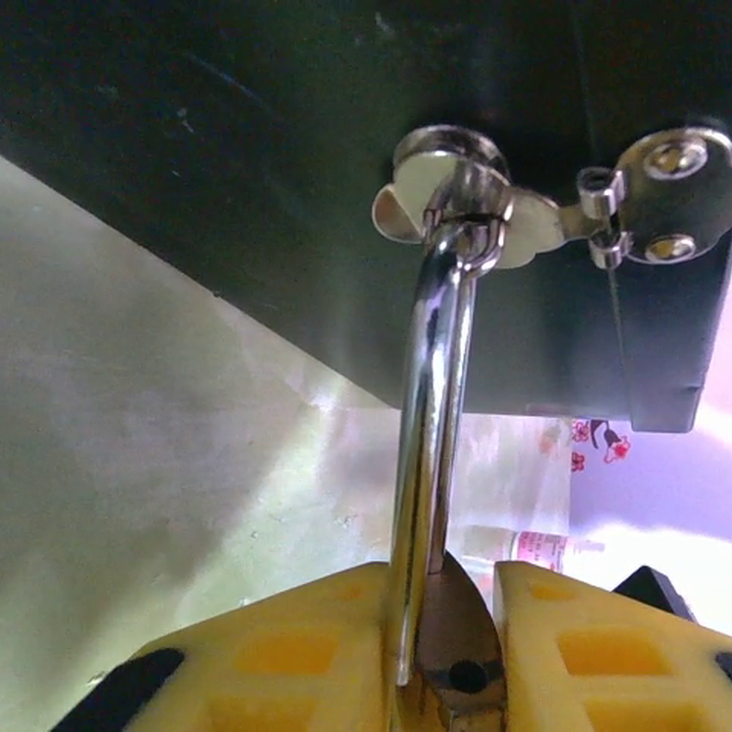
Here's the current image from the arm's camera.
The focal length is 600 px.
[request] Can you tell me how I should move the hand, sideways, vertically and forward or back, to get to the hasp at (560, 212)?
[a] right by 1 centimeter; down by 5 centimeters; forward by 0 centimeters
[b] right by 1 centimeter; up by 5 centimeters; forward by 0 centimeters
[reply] b
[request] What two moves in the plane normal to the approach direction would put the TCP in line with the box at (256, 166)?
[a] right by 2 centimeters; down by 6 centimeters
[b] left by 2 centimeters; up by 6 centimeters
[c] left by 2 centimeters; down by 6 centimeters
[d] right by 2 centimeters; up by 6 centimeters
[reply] b
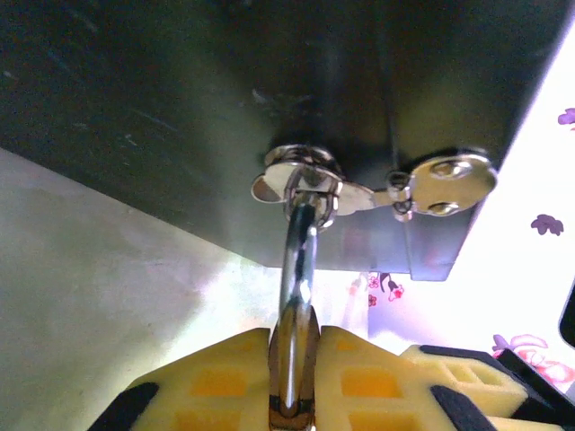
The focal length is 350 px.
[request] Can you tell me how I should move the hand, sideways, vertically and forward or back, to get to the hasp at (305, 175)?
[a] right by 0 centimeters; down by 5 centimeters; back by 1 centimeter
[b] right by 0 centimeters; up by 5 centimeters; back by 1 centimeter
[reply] b
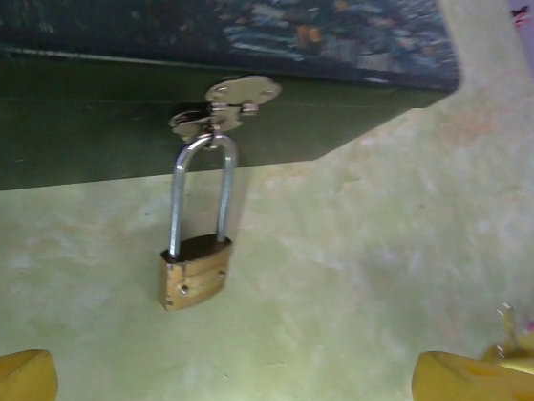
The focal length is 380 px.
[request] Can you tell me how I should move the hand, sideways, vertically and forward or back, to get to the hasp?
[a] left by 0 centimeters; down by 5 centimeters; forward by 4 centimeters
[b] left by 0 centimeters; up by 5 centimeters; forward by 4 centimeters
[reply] b
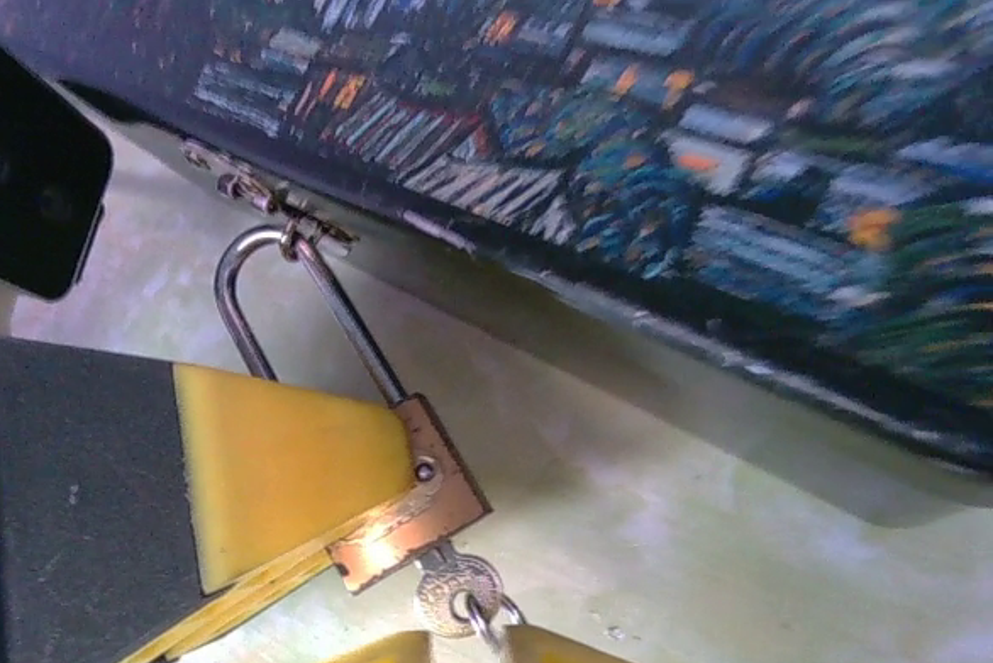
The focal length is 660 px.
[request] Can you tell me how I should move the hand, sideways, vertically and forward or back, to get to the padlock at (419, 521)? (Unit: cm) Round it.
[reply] left by 1 centimeter; up by 0 centimeters; forward by 3 centimeters
